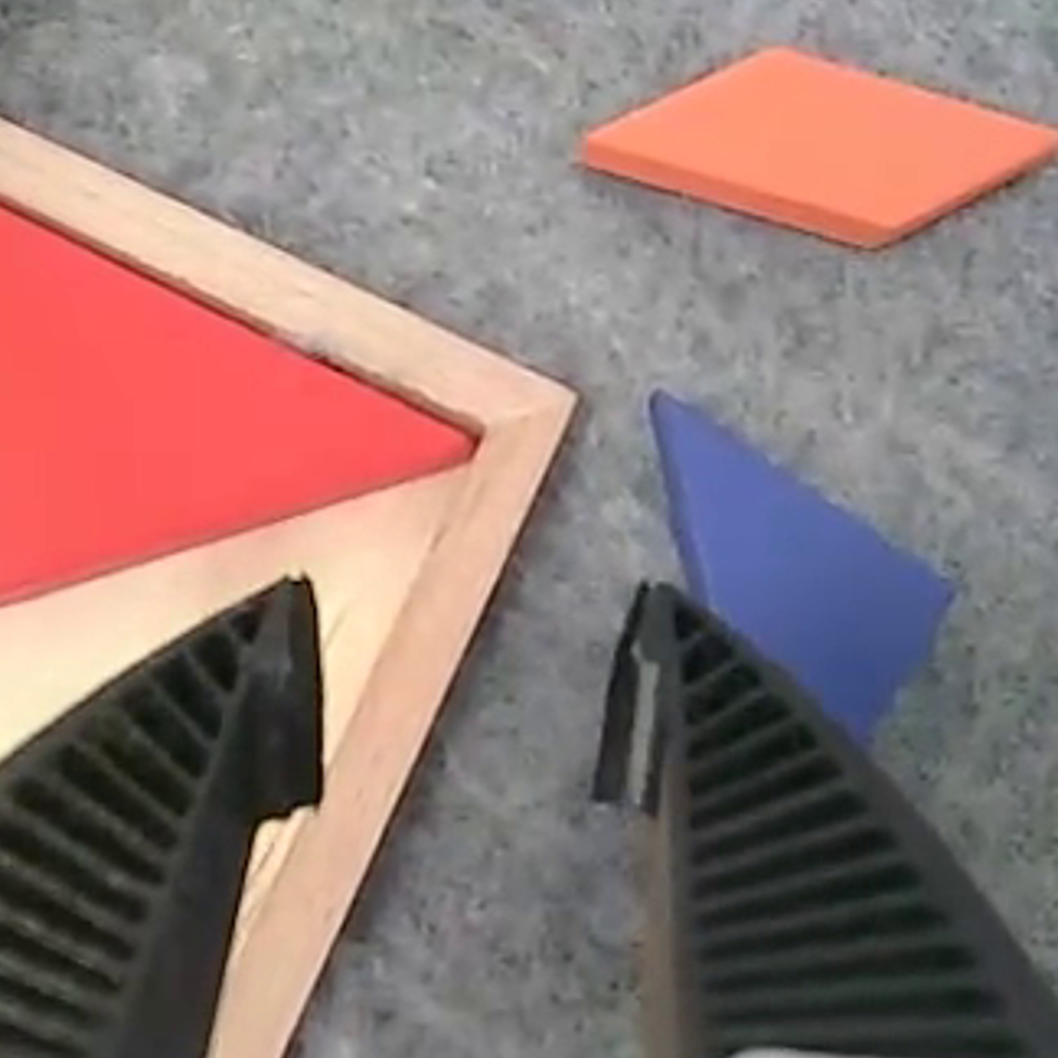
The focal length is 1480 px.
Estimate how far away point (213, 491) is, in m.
0.198
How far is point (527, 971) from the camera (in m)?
0.192
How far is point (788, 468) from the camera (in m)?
0.217
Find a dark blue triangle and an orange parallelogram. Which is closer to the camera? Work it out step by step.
Dark blue triangle: at (795, 569), depth ≈ 20.2 cm
Orange parallelogram: at (817, 138), depth ≈ 22.8 cm
Compare the depths: 20.2 < 22.8
Closer to the camera: dark blue triangle
